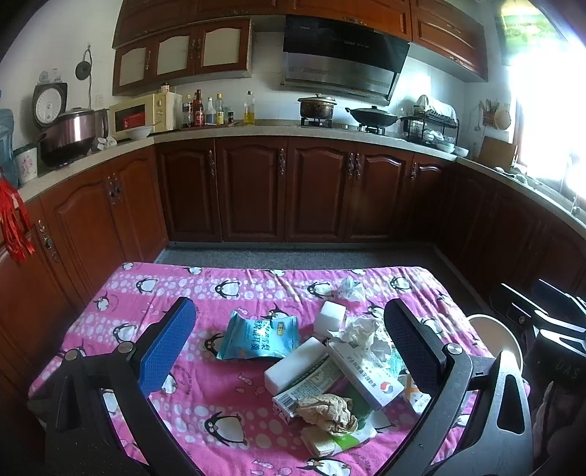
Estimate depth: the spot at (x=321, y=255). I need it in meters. 1.501m.
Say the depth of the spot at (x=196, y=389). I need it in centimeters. 25.4cm.
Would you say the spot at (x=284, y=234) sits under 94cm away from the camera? No.
